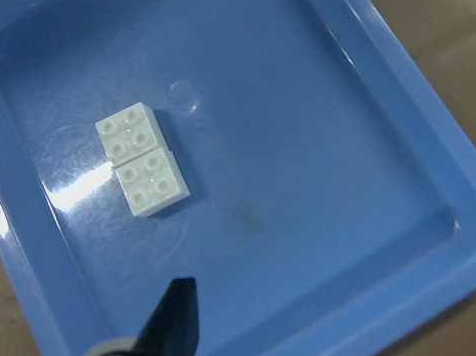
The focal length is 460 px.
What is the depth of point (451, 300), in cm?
24.7
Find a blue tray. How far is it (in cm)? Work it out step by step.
Position in the image: (345, 213)
Endpoints: (3, 259), (397, 42)
Apparent span = sqrt((397 - 3)**2 + (259 - 42)**2) = 450 px
Physical span ~ 26.2 cm
Depth = focal length * physical span / apparent span = 460 * 26.2 / 450 = 26.8 cm
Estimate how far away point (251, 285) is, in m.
0.280
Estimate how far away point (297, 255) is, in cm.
28.3
